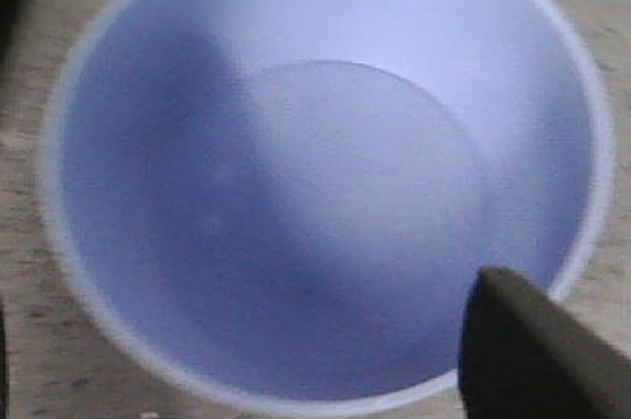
<question>what sideways move puts the gripper in line with the light blue bowl at (x=333, y=115) in cm? Digits only. Count right as positive.</question>
<answer>3</answer>
<question>Tool tip moves 50 centimeters along its heading. Still short of the light blue bowl at (x=333, y=115) afterwards? (yes/no)</question>
<answer>No.</answer>
